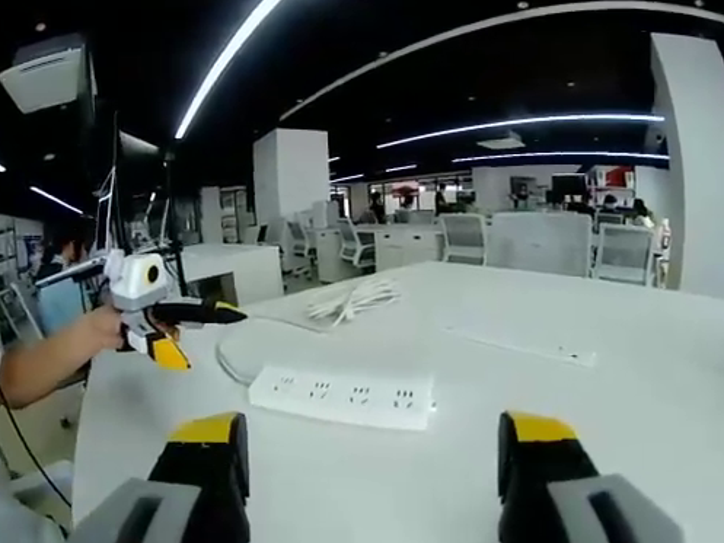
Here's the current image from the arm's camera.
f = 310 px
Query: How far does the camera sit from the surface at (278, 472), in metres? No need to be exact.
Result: Its depth is about 0.23 metres.
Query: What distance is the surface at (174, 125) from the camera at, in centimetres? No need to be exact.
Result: About 372 centimetres.
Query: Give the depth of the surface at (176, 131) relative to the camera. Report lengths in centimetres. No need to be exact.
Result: The depth is 383 centimetres.
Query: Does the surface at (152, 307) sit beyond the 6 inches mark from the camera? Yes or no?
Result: Yes
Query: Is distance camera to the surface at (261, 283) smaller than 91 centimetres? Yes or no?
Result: No
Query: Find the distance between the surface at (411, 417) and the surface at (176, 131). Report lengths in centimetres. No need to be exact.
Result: Roughly 521 centimetres.
